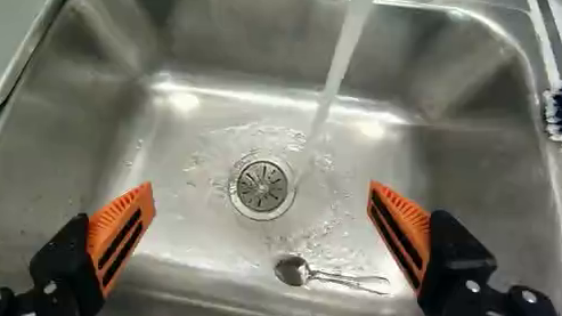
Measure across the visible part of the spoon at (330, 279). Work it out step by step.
True span ≈ 16.3 cm
Edges: (275, 266), (387, 293)
Span in the image = √((387 − 275)² + (293 − 266)²) = 115 px
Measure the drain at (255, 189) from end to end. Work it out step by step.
True span ≈ 10.4 cm
Edges: (229, 189), (292, 189)
Span in the image = 292 − 229 = 63 px
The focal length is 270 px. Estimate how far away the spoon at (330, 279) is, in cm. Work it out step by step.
Depth = focal length × true span ÷ span in the image = 270 × 16.3 ÷ 115 = 38.3 cm
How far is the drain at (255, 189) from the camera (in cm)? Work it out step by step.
Depth = focal length × true span ÷ span in the image = 270 × 10.4 ÷ 63 = 44.6 cm
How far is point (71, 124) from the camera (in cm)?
34.2
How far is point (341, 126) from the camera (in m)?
0.460
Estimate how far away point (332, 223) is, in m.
0.423
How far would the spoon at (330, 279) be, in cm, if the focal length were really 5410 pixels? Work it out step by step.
Depth = focal length × true span ÷ span in the image = 5410 × 16.3 ÷ 115 = 766.8 cm
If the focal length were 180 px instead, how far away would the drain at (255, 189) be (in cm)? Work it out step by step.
Depth = focal length × true span ÷ span in the image = 180 × 10.4 ÷ 63 = 29.7 cm
